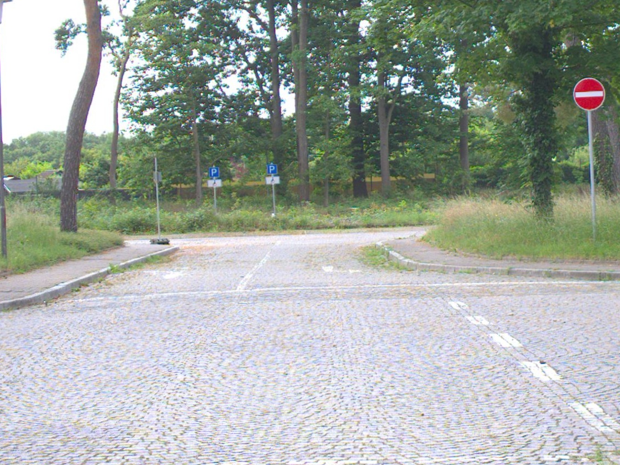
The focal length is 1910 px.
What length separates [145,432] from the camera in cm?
1200

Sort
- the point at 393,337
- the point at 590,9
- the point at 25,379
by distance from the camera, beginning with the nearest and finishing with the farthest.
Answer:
the point at 25,379
the point at 393,337
the point at 590,9

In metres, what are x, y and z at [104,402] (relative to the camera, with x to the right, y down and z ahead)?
(-1.50, 1.23, 13.96)

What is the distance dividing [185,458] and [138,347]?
8.02 m

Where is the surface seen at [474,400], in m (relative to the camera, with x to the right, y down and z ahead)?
(1.16, 1.17, 13.39)

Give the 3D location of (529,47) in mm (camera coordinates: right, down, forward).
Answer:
(4627, -3867, 39979)

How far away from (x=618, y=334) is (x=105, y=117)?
38974 millimetres

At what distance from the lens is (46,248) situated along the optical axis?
41.3 meters

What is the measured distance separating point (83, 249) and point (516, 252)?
40.6ft

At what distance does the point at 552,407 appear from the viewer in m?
12.9

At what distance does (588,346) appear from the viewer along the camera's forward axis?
1741 cm

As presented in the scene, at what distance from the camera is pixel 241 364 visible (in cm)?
1648

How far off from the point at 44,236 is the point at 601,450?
102 ft

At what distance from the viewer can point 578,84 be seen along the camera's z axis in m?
40.3

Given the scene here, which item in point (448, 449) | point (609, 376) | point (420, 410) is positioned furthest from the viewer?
point (609, 376)

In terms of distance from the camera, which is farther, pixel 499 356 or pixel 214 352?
pixel 214 352

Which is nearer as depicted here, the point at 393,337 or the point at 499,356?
the point at 499,356

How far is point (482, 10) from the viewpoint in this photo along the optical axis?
1496 inches

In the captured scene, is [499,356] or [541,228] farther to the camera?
[541,228]

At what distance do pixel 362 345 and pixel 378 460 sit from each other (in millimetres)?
7559

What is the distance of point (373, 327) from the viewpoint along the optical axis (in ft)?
67.0

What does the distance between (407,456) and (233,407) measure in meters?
2.81

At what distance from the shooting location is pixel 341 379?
15.0 m
